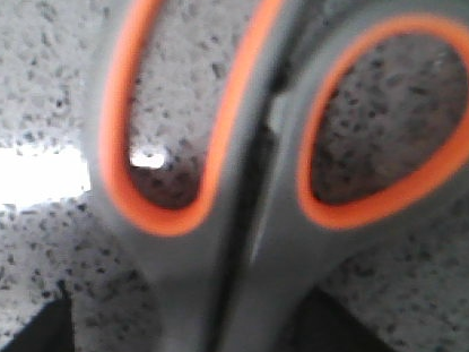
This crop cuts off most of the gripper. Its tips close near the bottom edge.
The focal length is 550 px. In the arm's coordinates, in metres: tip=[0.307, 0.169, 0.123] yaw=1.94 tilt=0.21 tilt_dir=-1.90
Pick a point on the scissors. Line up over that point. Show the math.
Scissors: pixel (224, 315)
Spot straight below the gripper: (195, 329)
Gap right in the picture ≈ 0.006 m
Gap up in the picture ≈ 0.003 m
Picture right, in the arm's axes = (cos(yaw), sin(yaw)) = (cos(1.94), sin(1.94)) = (-0.361, 0.933)
Picture up, in the arm's axes = (-sin(yaw), cos(yaw)) = (-0.933, -0.361)
Move = gap right × picture right + gap up × picture up = 0.006 × (-0.361, 0.933) + 0.003 × (-0.933, -0.361) = (-0.005, 0.005) m
Goal = tip + move = (0.307, 0.169) + (-0.005, 0.005) = (0.302, 0.174) m
Length of the move = √((-0.005)² + 0.005²) = 0.007 m
Lined up before moving (within 0.02 m)? 0.007 < 0.02, so yes
